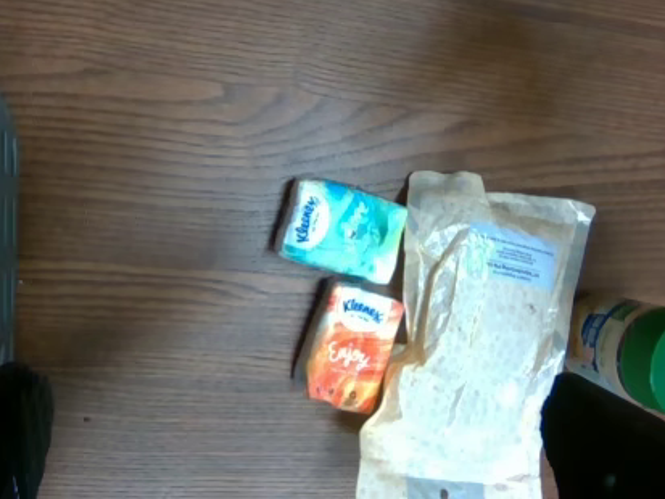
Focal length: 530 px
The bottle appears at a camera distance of 0.312 m.
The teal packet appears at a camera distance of 0.327 m.
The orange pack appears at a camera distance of 0.331 m.
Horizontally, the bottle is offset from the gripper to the right.
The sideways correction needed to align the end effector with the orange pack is 0.033 m to the right.
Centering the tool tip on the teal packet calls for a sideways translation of 0.031 m to the right.
